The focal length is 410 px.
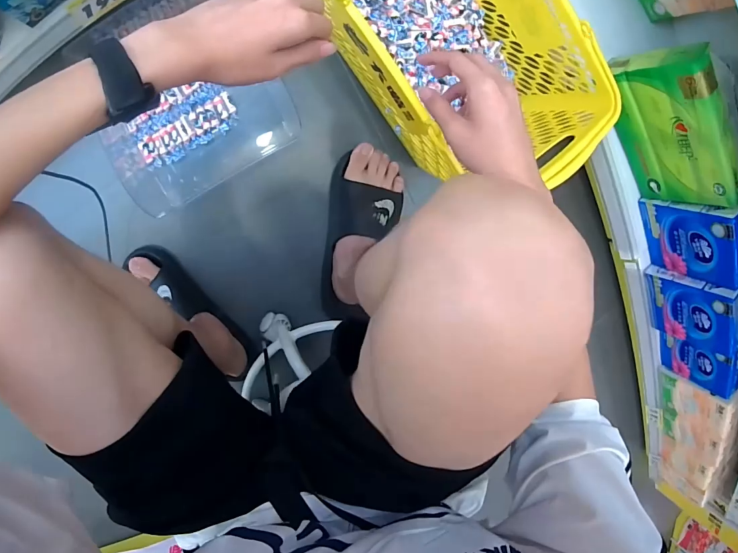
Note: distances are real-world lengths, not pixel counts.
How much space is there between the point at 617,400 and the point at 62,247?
4.508ft

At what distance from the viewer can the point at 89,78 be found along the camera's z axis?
0.18 m

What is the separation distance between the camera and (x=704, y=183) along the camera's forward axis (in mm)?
506

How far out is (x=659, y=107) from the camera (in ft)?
1.62

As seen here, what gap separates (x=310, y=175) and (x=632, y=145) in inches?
22.70

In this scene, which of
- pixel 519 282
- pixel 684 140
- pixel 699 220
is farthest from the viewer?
pixel 699 220

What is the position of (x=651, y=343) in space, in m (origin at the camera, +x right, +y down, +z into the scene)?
(0.667, 0.172, 0.805)

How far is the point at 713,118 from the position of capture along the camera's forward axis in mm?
418

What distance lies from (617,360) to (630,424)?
350 millimetres

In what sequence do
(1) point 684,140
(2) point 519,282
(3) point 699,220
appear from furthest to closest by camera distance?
(3) point 699,220, (1) point 684,140, (2) point 519,282

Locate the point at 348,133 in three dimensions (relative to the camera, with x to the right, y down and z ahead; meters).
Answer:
(-0.034, -0.234, 0.650)

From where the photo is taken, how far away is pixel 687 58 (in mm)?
410

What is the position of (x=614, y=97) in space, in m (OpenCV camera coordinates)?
(0.358, -0.254, 0.482)

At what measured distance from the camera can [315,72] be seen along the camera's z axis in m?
0.61

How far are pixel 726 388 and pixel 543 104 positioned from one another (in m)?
0.73

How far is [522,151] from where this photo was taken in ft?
1.05

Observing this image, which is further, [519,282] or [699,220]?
[699,220]

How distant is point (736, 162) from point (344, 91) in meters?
0.68

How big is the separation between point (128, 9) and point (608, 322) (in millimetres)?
1246

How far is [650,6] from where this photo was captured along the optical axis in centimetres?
54.3

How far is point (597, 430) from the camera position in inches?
11.76

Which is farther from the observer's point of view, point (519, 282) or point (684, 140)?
point (684, 140)
